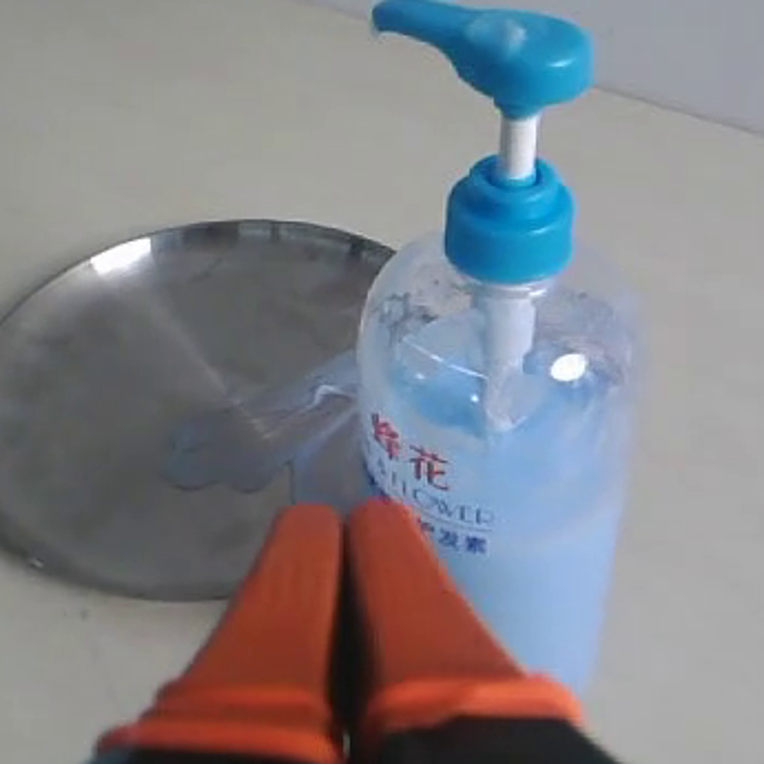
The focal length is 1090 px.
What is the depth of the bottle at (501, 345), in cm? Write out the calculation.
Physical size: about 8.0 cm
Edge pixels: (360, 339), (634, 351)
Apparent size = sqrt((634 - 360)^2 + (351 - 339)^2) = 274 px
Depth = focal length * physical size / apparent size = 1090 * 8.0 / 274 = 31.8 cm
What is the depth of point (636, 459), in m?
0.51
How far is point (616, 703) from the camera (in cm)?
41.3
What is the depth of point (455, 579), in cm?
34.2
